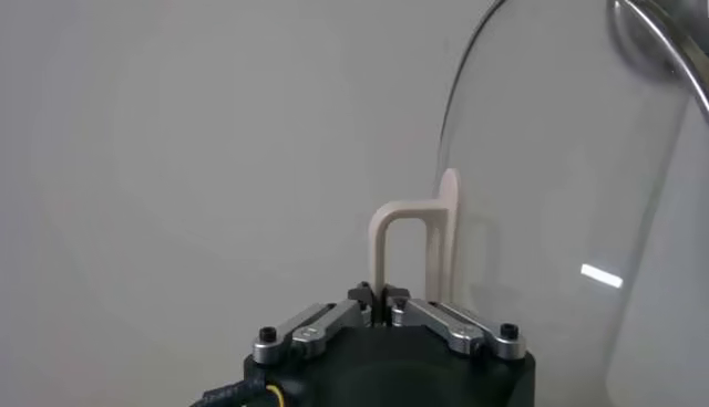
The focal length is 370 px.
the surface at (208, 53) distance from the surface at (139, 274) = 38.8cm
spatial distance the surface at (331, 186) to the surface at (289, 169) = 6.9cm
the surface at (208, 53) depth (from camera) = 52.8cm
